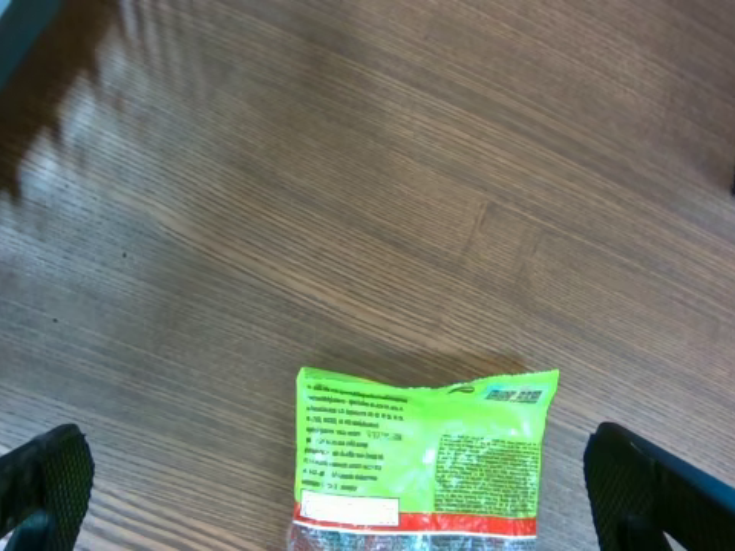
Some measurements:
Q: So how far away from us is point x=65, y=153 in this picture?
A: Approximately 0.242 m.
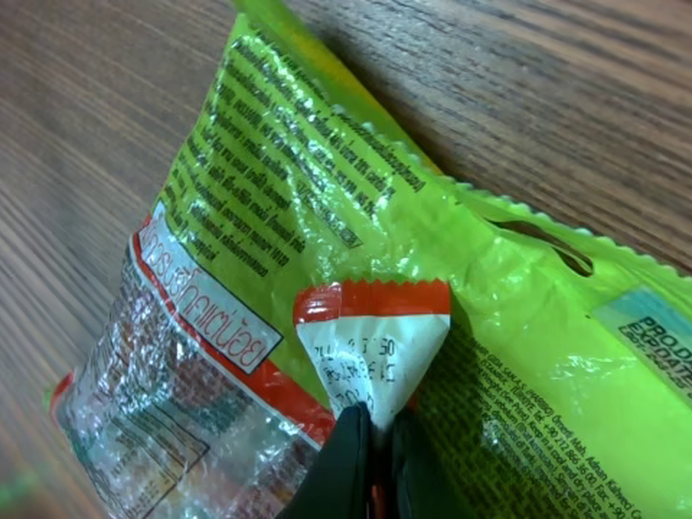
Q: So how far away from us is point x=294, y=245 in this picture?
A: Approximately 0.101 m.
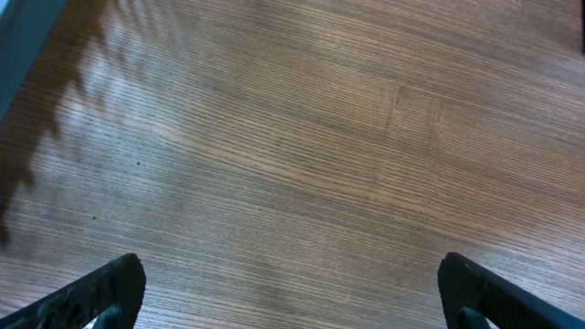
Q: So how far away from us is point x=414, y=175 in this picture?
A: Approximately 0.225 m.
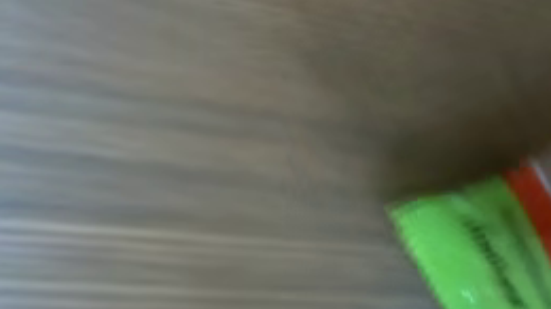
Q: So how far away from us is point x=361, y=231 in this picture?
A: Approximately 0.159 m.
